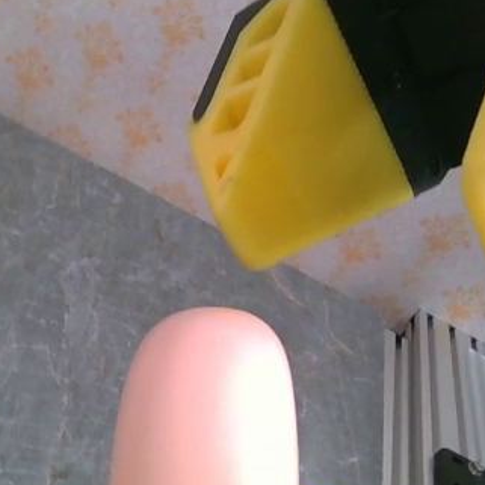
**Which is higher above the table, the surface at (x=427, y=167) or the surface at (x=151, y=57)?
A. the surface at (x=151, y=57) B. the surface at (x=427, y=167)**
B. the surface at (x=427, y=167)

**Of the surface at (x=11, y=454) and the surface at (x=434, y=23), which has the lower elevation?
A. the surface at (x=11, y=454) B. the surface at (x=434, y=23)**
A. the surface at (x=11, y=454)

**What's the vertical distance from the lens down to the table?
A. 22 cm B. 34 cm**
B. 34 cm

